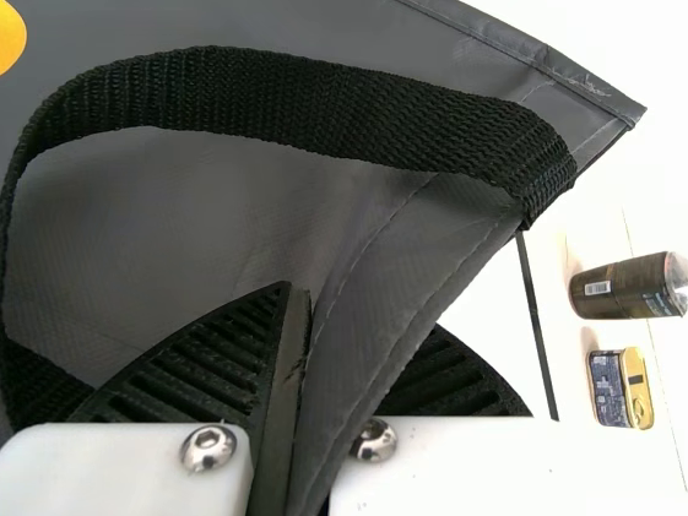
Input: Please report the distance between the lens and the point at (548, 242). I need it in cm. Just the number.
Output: 61
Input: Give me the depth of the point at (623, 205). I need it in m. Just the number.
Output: 0.75
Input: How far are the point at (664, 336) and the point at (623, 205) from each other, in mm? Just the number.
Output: 211
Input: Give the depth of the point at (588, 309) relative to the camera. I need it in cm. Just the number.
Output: 60
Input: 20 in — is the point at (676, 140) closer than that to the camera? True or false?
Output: False
